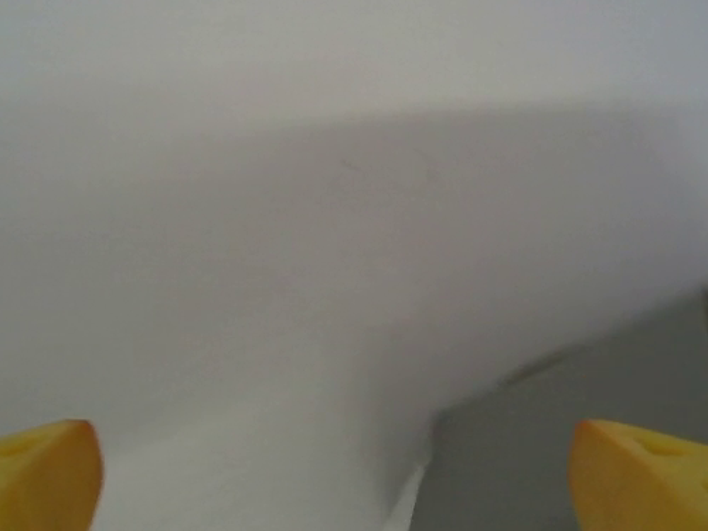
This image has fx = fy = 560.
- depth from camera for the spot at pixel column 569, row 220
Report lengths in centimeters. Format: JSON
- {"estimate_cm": 24.2}
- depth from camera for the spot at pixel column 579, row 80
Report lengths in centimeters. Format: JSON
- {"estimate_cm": 27.4}
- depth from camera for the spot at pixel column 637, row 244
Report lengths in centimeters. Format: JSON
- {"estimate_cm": 26.4}
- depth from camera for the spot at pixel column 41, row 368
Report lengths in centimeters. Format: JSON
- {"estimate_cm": 12.8}
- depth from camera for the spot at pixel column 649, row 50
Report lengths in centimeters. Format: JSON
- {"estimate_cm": 31.9}
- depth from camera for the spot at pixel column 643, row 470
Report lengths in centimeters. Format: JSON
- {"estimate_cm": 7.6}
